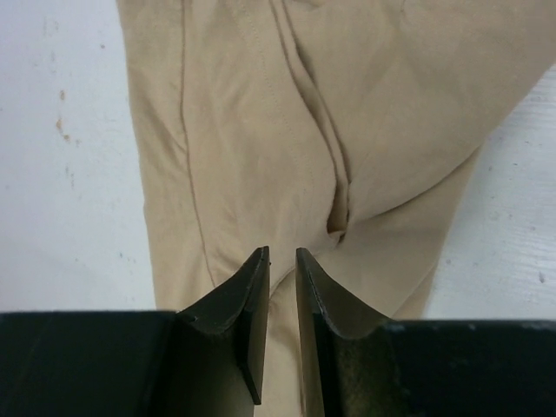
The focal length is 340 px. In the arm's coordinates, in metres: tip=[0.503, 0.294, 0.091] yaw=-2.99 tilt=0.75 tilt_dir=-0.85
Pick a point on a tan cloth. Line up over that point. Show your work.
Tan cloth: pixel (323, 126)
Where the gripper would land: (327, 221)
Offset right in the image ≈ -0.008 m
Offset up in the image ≈ 0.054 m
Image right, in the arm's axes = (cos(yaw), sin(yaw)) = (cos(-2.99), sin(-2.99)) = (-0.989, -0.151)
Image up, in the arm's axes = (-sin(yaw), cos(yaw)) = (0.151, -0.989)
Move = offset right * image right + offset up * image up = -0.008 * (-0.989, -0.151) + 0.054 * (0.151, -0.989) = (0.016, -0.052) m
Goal = tip + move = (0.503, 0.294) + (0.016, -0.052) = (0.519, 0.242) m
Distance to move = sqrt(0.016^2 + (-0.052)^2) = 0.054 m
Lined up before moving (within 0.02 m)? 0.054 >= 0.02, so no
